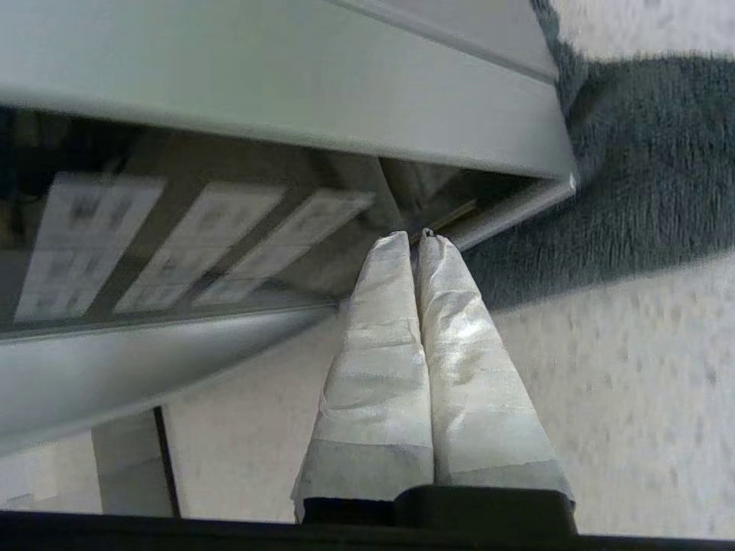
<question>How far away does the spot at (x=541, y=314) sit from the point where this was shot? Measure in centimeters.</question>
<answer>16.1 centimeters</answer>
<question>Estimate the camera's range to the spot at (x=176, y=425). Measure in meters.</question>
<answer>0.382 meters</answer>
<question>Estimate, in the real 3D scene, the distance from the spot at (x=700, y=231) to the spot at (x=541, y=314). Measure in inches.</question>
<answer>2.0 inches</answer>
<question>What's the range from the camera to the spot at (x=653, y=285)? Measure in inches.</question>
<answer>5.4 inches</answer>
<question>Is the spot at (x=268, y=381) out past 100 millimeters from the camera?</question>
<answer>yes</answer>
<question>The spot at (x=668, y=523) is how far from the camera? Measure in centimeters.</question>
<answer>13.8 centimeters</answer>
